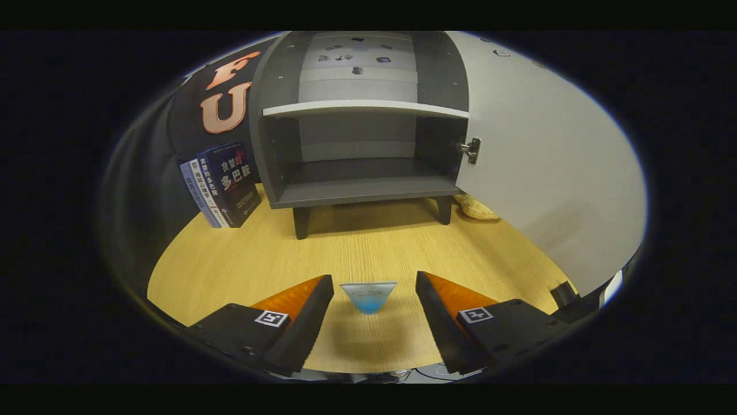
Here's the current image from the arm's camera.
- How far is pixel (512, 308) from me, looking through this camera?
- 2.6 in.
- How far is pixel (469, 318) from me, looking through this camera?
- 2.7 in.
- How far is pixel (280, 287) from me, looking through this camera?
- 11.9 in.
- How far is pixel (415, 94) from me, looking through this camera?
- 20.5 in.
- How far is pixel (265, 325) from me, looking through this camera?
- 2.4 in.
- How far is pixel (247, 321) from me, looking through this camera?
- 2.4 in.
